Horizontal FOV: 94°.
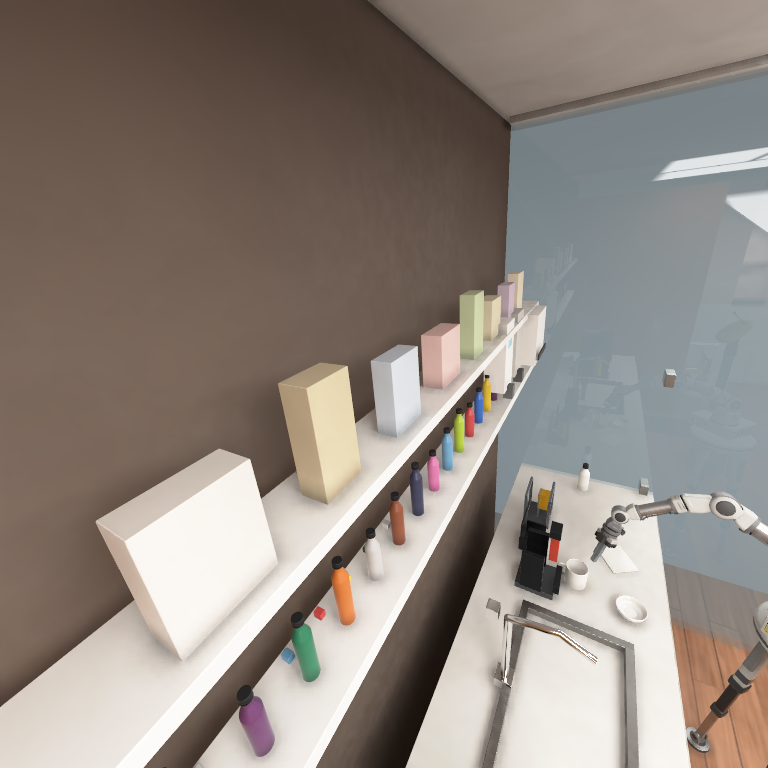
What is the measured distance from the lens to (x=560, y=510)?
204.0 centimetres

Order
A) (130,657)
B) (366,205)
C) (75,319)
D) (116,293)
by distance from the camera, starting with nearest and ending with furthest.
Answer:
(130,657) < (75,319) < (116,293) < (366,205)

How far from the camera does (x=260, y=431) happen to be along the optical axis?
68.9cm

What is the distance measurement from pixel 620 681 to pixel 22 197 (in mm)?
1966

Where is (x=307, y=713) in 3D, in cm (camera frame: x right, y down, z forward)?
(-13.3, 57.1, 61.7)

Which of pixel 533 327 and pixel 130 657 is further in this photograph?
pixel 533 327

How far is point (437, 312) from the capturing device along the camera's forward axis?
1357 mm

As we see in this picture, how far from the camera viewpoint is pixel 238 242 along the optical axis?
0.597 m

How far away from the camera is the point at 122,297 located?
1.520 ft

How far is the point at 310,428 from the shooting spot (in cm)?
53.7

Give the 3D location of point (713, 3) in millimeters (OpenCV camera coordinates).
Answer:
(865, -999, 934)

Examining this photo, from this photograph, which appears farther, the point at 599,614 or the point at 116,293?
the point at 599,614

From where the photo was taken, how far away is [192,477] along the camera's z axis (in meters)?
0.399

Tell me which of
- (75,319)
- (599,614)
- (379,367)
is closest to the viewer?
(75,319)

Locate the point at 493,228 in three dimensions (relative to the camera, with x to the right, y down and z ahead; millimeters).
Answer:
(568, -807, 1847)

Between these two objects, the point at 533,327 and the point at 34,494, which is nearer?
the point at 34,494

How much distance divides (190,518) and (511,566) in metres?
1.760

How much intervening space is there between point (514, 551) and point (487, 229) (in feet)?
5.329

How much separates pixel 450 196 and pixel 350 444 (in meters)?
1.110

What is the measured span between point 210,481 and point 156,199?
38.8 cm

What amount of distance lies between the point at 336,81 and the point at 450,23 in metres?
0.432

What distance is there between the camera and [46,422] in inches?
16.29

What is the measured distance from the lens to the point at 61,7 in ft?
1.251
